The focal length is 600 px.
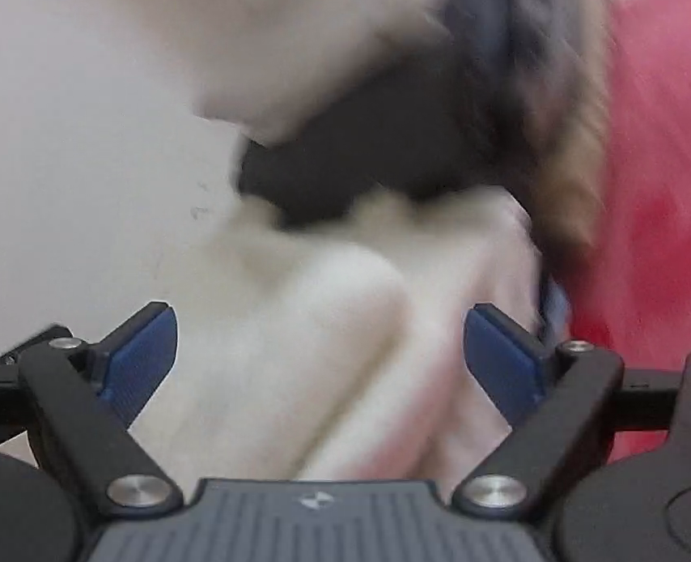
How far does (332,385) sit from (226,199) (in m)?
1.017

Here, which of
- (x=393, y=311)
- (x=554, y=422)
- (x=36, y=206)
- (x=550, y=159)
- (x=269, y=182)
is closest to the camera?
(x=554, y=422)

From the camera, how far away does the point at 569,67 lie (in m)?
0.292

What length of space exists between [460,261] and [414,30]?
10.7cm

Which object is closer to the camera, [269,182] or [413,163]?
[413,163]

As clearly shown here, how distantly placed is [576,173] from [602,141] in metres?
0.030

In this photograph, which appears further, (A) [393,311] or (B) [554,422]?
(A) [393,311]

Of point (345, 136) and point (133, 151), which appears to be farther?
point (133, 151)

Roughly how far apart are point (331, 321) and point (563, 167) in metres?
0.148

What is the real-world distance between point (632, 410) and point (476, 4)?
22.8cm

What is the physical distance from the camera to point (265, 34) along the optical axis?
0.339 meters

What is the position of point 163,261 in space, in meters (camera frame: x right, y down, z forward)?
(-0.345, -0.031, 1.117)

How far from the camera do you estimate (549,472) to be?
6.6 centimetres

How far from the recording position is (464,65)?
0.827ft

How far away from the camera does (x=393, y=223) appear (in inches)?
11.42

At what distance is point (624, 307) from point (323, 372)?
0.538 ft

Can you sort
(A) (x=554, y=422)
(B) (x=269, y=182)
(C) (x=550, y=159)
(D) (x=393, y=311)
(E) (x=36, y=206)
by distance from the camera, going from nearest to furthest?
1. (A) (x=554, y=422)
2. (D) (x=393, y=311)
3. (C) (x=550, y=159)
4. (B) (x=269, y=182)
5. (E) (x=36, y=206)

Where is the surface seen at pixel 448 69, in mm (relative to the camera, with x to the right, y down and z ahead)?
(46, -92, 253)

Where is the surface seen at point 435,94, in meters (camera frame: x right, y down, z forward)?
(0.040, -0.081, 0.257)

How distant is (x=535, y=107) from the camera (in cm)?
26.9

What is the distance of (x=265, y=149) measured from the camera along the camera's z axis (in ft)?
1.220

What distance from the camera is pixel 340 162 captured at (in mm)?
313

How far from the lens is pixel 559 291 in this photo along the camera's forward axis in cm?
30.4
